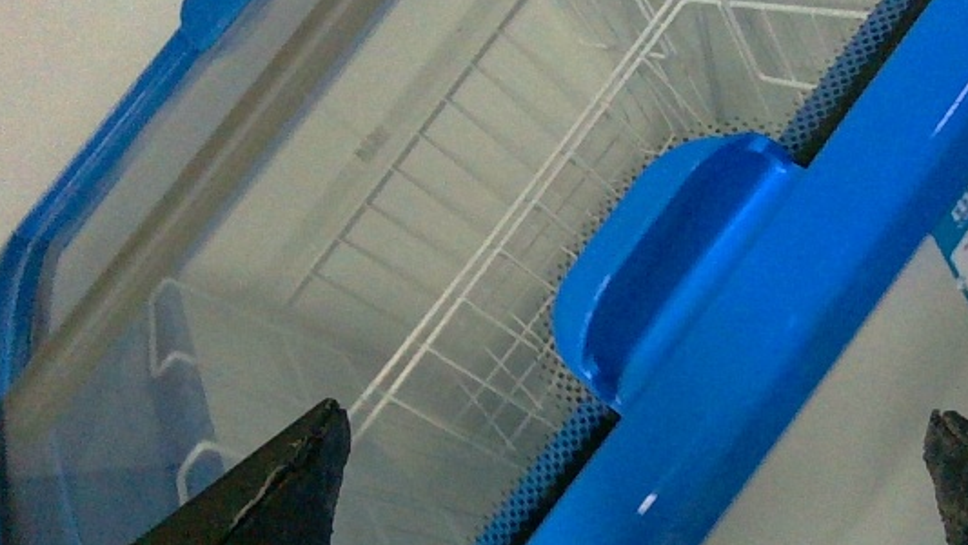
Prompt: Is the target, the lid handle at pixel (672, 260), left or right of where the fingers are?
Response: From what I can see, right.

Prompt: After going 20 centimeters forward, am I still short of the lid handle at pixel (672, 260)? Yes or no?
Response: No.

